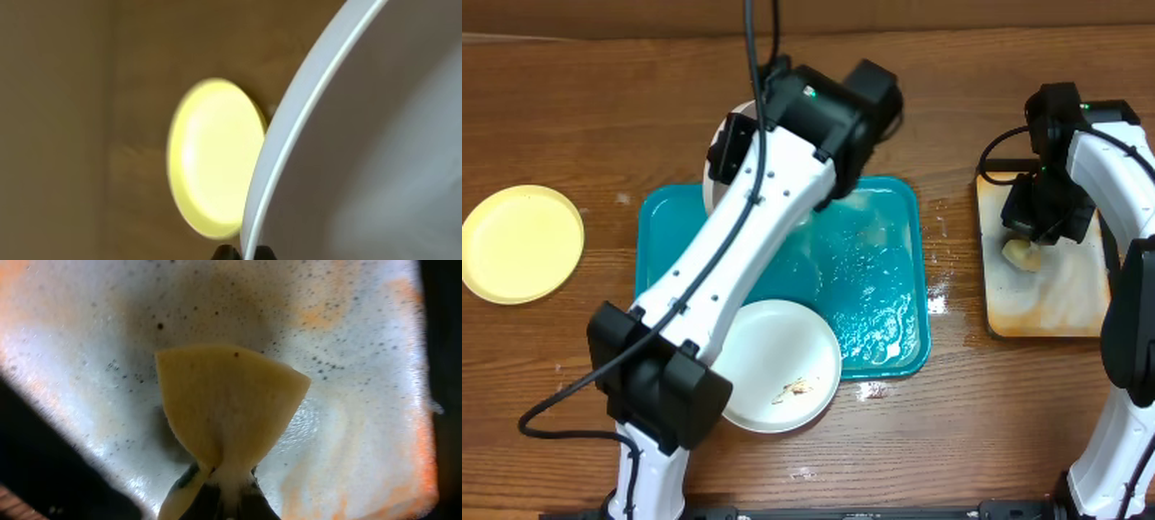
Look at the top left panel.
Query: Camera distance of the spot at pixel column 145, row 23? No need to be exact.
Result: Maybe 68cm.
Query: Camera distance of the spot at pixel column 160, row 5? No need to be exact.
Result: Maybe 64cm.
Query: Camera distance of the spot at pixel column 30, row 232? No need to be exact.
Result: Maybe 67cm.
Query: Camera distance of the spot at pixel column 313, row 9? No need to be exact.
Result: Maybe 41cm.
